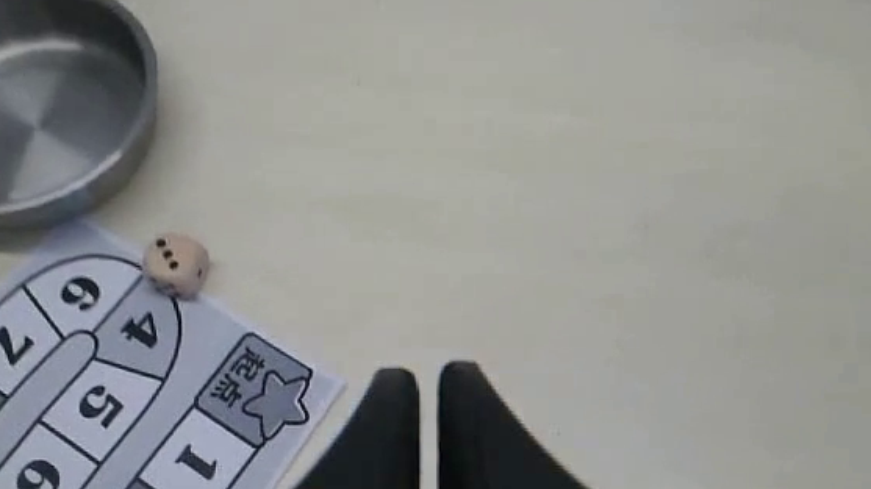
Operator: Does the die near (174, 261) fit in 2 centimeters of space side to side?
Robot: no
